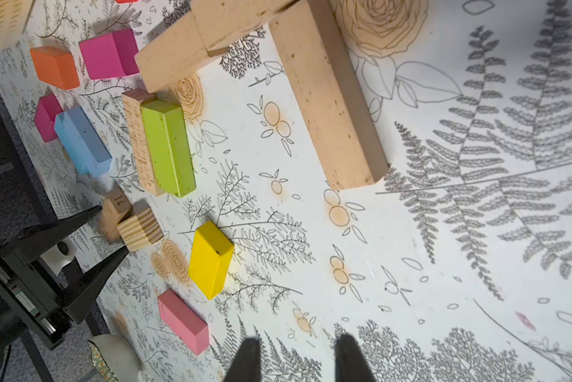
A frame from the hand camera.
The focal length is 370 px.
the pink block at [179, 316] forward distance from tips along the gripper's axis: 18.4 cm.
gap fingertips the tan wood block at [304, 30]: 11.0 cm.
the pink block at [179, 316] left or right of hand: Left.
